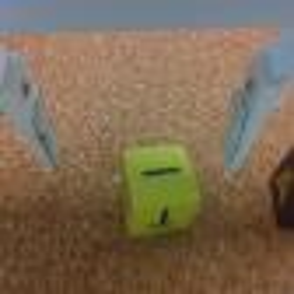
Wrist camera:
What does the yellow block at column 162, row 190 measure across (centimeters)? 3.7 cm
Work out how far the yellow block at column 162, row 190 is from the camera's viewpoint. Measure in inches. 7.1 in
